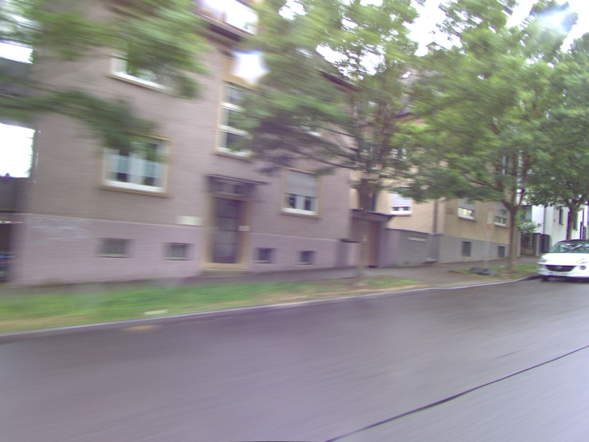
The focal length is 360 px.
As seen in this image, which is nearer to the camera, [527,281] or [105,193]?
[105,193]

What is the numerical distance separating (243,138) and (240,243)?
4121mm

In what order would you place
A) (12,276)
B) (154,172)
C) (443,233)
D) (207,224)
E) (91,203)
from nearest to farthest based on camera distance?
(12,276) < (91,203) < (154,172) < (207,224) < (443,233)

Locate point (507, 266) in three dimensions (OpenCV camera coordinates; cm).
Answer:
(912, 191, 1609)

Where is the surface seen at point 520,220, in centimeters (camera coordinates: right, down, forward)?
(1805, -6, 3006)

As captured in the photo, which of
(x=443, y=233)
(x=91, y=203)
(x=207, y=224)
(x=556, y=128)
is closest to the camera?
(x=91, y=203)

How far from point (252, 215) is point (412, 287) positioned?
18.7 feet

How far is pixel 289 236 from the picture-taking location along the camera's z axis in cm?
1364

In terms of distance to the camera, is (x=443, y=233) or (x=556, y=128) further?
(x=443, y=233)

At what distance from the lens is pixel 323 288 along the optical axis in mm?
9600

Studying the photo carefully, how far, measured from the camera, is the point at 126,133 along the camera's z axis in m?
8.04

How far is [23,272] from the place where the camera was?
8670mm

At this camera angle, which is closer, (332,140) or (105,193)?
(332,140)

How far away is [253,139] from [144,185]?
3757 millimetres

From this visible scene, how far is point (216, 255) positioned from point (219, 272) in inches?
24.3

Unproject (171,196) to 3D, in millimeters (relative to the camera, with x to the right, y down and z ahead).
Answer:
(-3780, -736, 10959)

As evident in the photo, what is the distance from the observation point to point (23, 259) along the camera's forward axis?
8.67 m

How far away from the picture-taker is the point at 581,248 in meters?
13.6

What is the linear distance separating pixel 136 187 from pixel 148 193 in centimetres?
39

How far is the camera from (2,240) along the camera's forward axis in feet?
31.6

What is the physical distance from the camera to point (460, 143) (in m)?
11.5

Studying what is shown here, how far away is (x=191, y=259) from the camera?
37.0ft

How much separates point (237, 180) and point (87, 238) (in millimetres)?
4685
